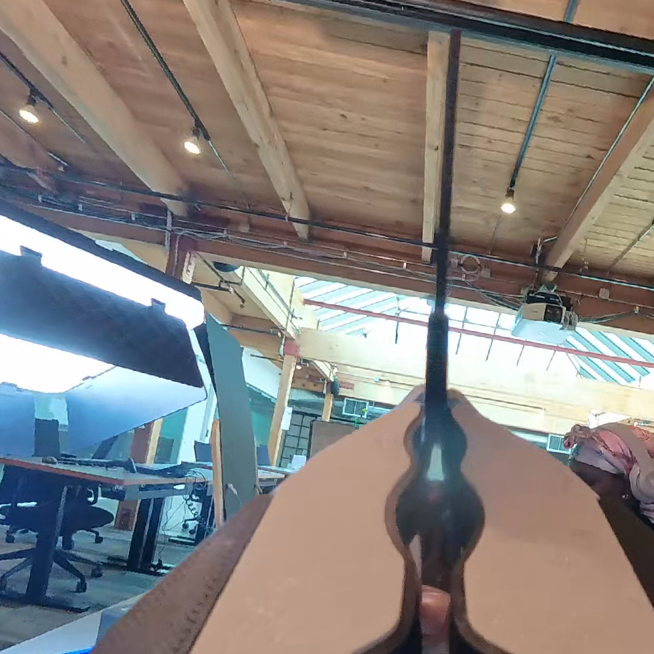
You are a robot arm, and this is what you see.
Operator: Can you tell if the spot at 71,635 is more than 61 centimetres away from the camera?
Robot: yes
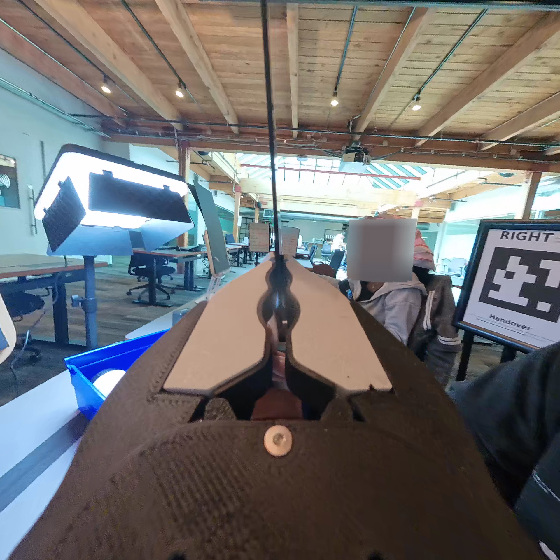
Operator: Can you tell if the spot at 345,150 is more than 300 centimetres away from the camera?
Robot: yes
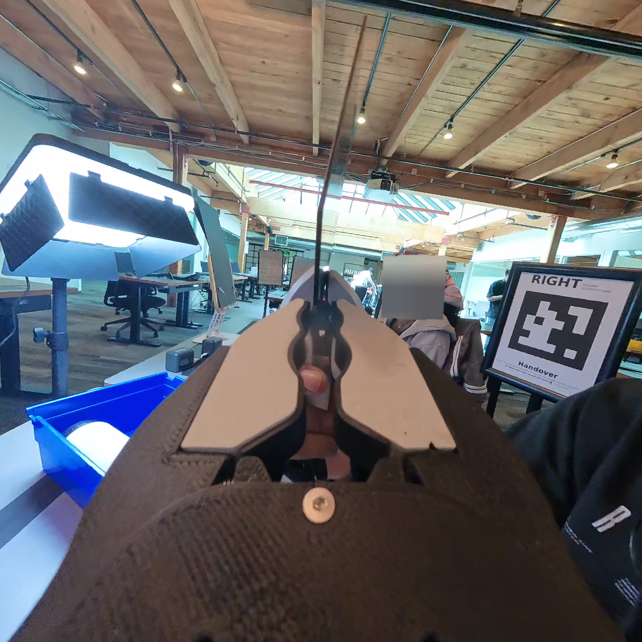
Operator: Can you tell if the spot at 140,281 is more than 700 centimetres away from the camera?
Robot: no
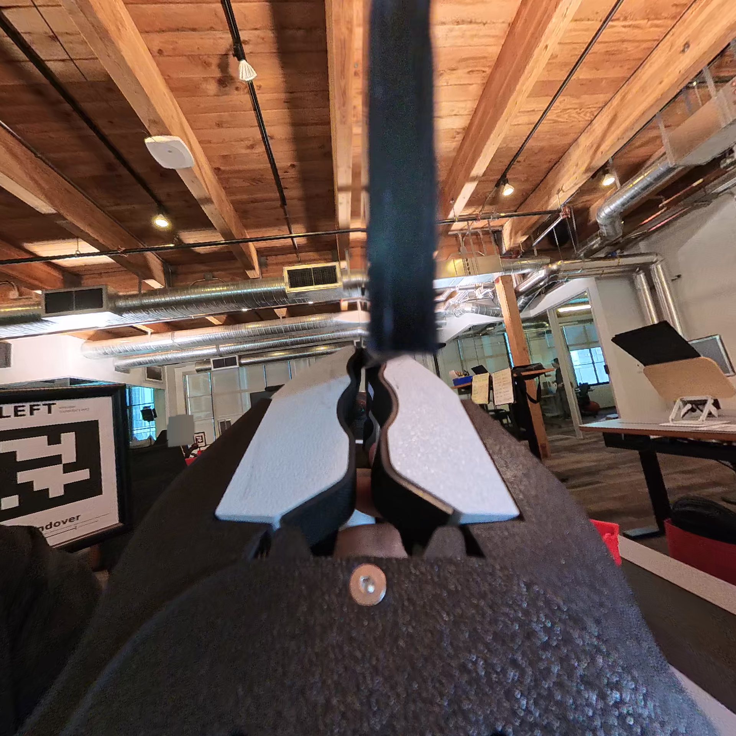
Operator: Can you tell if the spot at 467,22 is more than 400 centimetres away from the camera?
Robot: no
